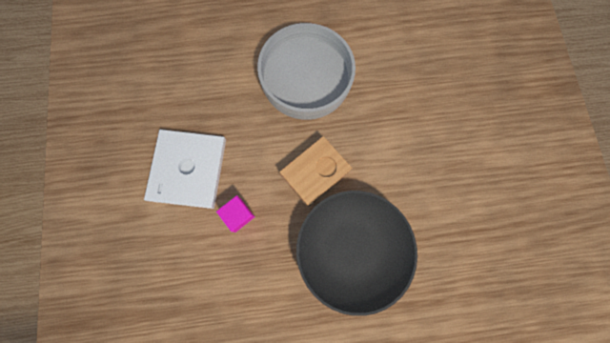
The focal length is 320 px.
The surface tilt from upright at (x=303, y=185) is 90 degrees.
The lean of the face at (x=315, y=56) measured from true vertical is 90 degrees.
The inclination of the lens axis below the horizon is 78 degrees.
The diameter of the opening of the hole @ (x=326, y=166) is 2.7 cm.
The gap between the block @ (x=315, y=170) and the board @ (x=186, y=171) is 8.0 cm.
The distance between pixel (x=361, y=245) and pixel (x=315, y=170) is 11.2 cm.
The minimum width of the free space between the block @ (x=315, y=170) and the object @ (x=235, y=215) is 5.9 cm.
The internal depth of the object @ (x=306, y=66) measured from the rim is 2.7 cm.
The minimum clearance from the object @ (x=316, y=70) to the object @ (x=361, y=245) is 11.0 cm.
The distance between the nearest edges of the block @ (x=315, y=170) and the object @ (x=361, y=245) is 1.1 cm.
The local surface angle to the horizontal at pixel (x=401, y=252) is 48 degrees.
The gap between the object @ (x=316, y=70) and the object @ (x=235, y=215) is 12.9 cm.
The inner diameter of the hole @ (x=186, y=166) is 2.2 cm.
